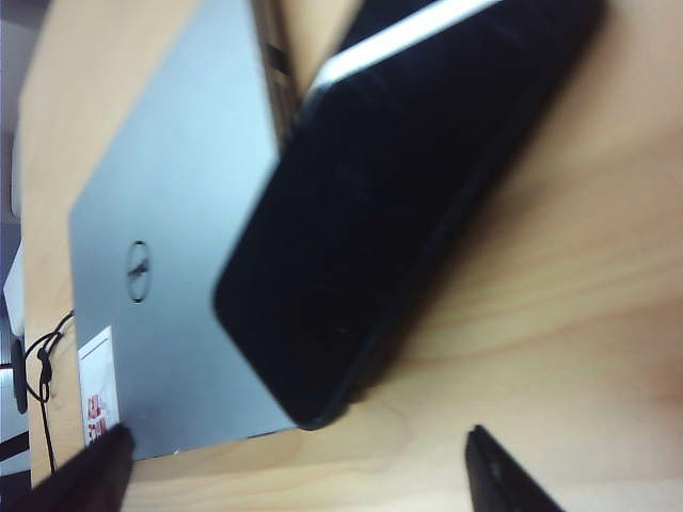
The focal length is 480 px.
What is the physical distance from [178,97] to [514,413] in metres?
0.242

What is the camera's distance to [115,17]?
443 millimetres

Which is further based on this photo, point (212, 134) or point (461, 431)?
point (212, 134)

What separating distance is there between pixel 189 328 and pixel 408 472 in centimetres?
14.3

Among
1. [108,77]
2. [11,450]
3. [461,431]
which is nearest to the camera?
[461,431]

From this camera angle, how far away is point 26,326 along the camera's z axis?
703 mm

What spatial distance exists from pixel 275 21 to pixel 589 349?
0.205 meters

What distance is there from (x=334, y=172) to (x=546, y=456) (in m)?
0.108

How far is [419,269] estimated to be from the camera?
5.67 inches

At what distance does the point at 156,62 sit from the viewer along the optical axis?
36.3 centimetres

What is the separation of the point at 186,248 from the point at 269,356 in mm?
110

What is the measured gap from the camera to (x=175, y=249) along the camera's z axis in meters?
0.275

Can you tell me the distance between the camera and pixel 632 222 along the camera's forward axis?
0.121 m

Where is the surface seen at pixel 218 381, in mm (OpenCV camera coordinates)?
(-62, 61, 234)

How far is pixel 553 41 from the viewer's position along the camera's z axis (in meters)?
0.125

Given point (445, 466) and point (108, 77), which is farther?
point (108, 77)

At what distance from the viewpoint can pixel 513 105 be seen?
130 mm

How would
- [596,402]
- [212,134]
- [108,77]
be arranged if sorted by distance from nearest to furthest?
1. [596,402]
2. [212,134]
3. [108,77]

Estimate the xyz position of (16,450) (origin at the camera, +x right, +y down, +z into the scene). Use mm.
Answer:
(-953, 565, 1393)

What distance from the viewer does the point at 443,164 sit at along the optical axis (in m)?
0.141

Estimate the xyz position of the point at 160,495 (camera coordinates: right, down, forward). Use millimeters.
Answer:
(-126, 163, 330)

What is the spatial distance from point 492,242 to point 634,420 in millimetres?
59

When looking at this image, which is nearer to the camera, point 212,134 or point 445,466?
point 445,466
